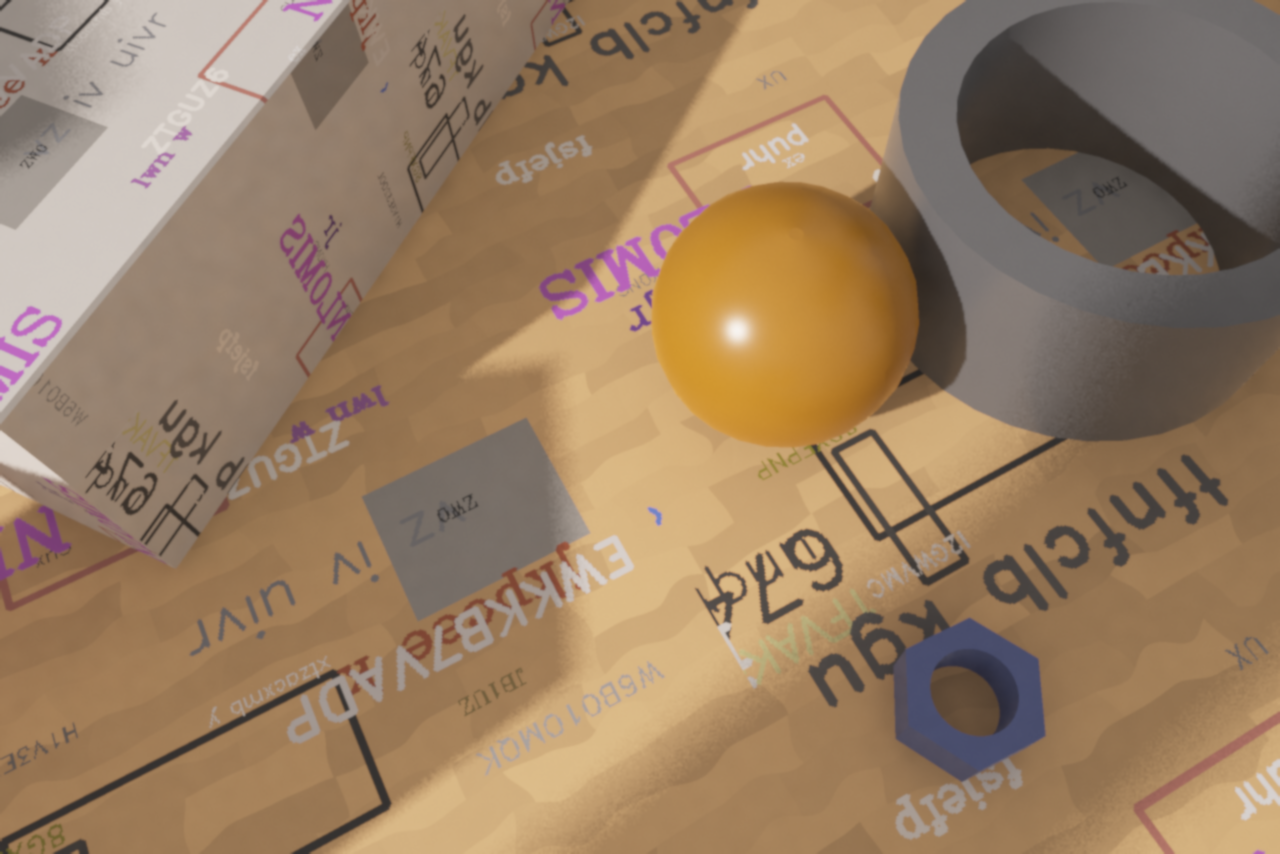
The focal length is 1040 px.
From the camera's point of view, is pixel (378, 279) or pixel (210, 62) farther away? pixel (378, 279)
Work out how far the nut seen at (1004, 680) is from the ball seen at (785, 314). 0.085 metres
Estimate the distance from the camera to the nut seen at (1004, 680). 0.206 metres
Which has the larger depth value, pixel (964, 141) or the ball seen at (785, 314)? pixel (964, 141)
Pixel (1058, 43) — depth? 0.247 metres
